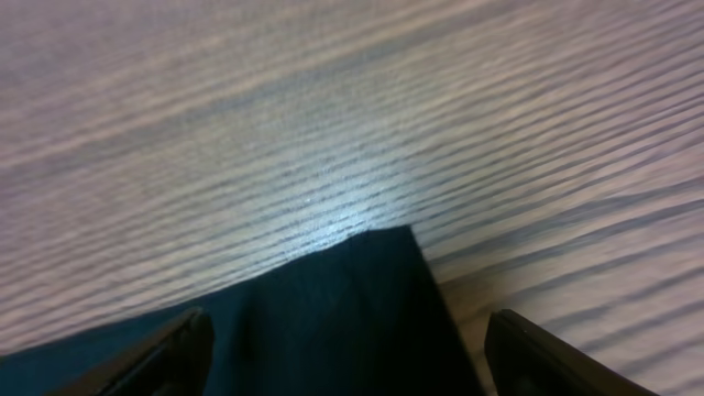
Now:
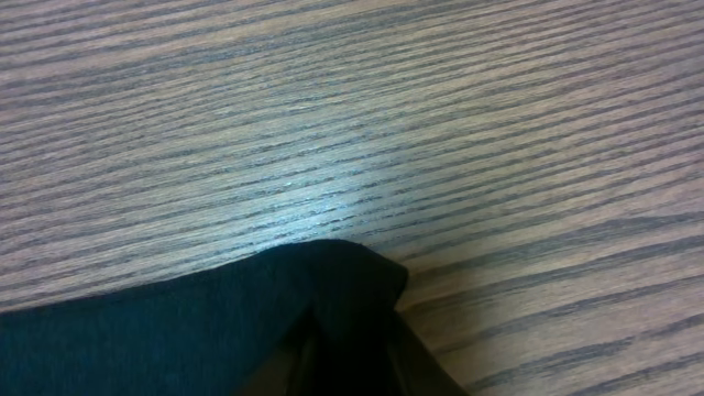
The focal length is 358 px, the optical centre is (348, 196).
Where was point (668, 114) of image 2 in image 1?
[631, 105]
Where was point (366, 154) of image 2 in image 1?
[370, 168]
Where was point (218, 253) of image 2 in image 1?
[257, 262]
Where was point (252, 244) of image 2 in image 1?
[284, 253]
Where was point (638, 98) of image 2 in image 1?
[603, 93]
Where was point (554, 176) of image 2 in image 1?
[533, 170]
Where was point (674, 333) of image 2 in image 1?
[650, 295]
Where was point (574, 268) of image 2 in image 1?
[557, 247]
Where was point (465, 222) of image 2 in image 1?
[458, 217]
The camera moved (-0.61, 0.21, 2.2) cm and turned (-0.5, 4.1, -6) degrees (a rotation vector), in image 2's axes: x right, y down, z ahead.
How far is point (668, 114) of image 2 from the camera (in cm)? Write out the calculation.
In image 1: (631, 105)
Lens distortion: small
Without the rotation = (631, 105) rotated by (0.5, -4.1, 6) degrees = (600, 134)
Shift in x = 600 − 668 = -68 px
Pixels from centre = 600 − 348 = 252 px
Depth = (focal length × move right − pixels from centre × move ahead) ÷ shift = (358 × (-0.61) − 252 × 2.2) ÷ (-68) = (-218.38 − 554.4) ÷ (-68) = -772.78 ÷ (-68) = 11.4 cm
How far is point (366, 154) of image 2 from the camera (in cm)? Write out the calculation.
In image 1: (370, 168)
Lens distortion: small
Without the rotation = (370, 168) rotated by (0.5, -4.1, 6) degrees = (347, 166)
Shift in x = 347 − 366 = -19 px
Pixels from centre = 347 − 348 = -1 px
Depth = (focal length × move right − pixels from centre × move ahead) ÷ shift = (358 × (-0.61) − (-1) × 2.2) ÷ (-19) = (-218.38 − (-2.2)) ÷ (-19) = -216.18 ÷ (-19) = 11.4 cm
